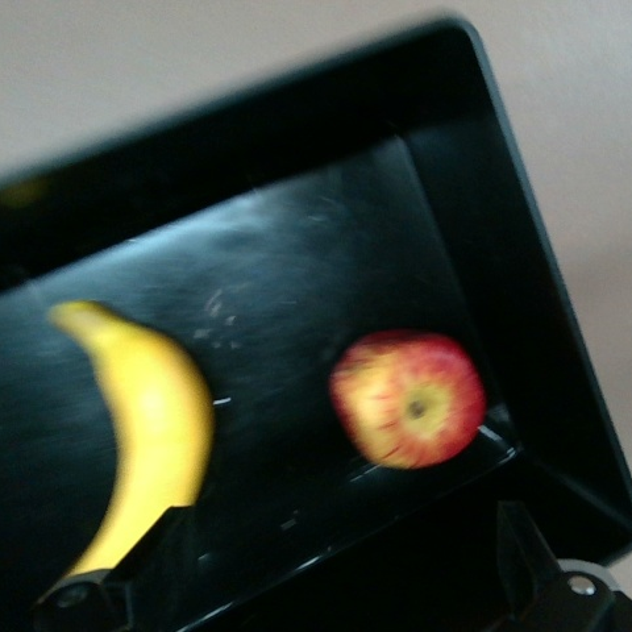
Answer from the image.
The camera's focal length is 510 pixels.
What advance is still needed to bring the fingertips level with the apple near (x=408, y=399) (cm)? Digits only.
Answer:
7.5
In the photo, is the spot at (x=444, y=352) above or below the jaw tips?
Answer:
above
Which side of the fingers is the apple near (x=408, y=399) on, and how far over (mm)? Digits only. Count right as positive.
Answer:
23
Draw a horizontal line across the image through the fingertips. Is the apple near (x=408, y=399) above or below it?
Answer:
above
